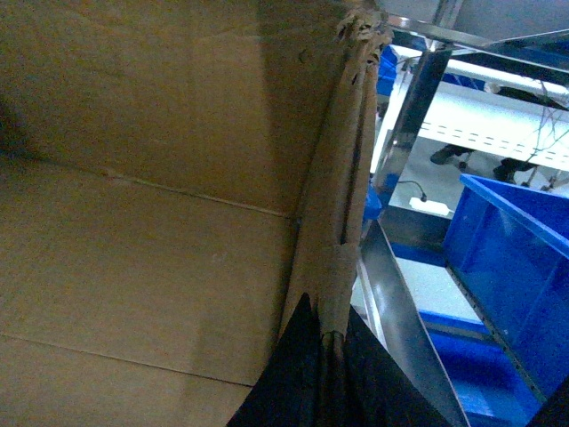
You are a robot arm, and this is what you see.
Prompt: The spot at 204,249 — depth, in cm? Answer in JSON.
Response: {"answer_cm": 29.1}

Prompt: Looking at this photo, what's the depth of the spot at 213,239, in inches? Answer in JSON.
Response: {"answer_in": 11.7}

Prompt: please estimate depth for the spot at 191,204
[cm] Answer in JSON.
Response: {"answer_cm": 31.4}

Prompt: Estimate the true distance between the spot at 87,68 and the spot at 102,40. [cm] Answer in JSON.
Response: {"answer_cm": 2.4}

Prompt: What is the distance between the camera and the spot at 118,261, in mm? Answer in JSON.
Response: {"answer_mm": 276}

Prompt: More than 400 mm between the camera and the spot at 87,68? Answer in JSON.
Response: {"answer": false}

